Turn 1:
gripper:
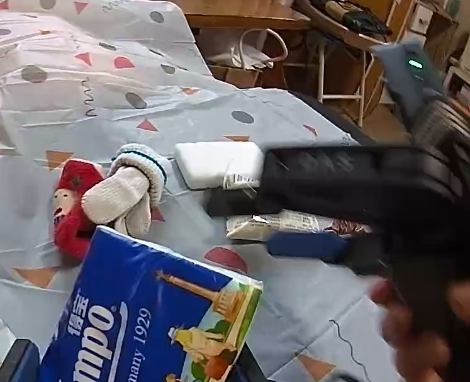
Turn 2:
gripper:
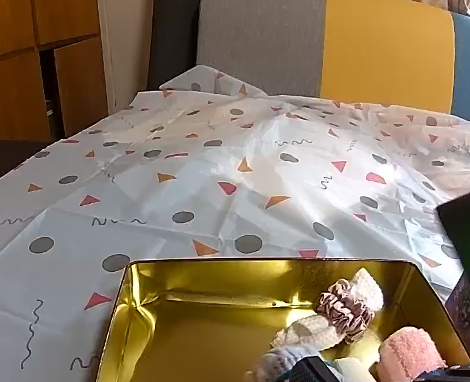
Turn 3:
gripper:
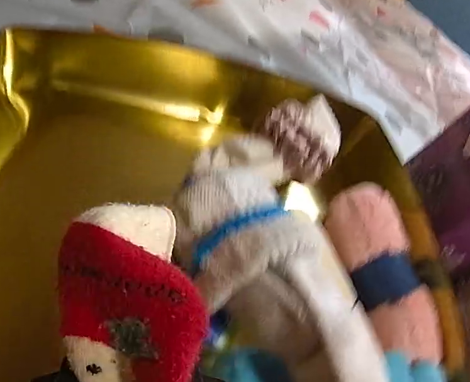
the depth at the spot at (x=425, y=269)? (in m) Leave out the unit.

0.234

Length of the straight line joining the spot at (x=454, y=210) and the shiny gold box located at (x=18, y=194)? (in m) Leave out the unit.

0.292

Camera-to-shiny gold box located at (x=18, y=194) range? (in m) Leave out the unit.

0.177

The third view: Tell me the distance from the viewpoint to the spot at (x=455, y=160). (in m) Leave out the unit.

0.279

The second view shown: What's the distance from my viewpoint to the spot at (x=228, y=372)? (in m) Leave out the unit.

0.281

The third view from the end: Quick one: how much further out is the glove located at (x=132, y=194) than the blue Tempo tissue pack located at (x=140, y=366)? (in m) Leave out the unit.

0.214

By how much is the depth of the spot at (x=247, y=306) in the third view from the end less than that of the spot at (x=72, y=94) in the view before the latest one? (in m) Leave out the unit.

1.205

